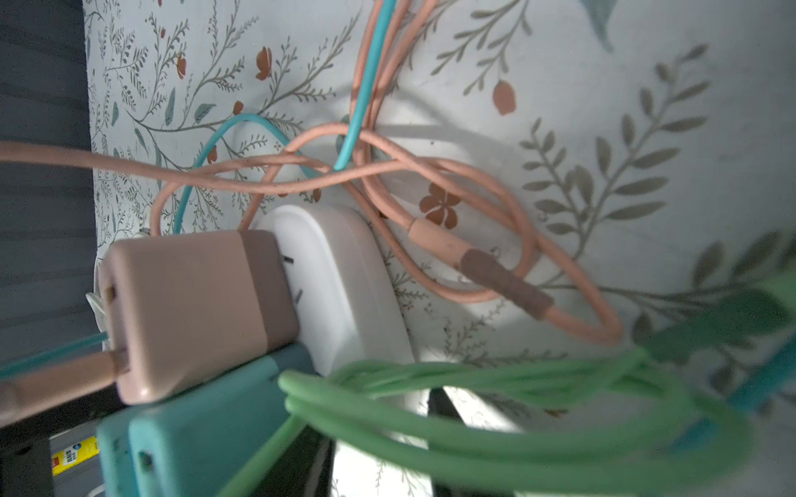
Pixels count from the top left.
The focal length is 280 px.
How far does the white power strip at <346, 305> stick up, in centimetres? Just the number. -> 2.9
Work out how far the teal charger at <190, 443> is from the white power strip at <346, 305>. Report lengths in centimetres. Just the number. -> 5.4
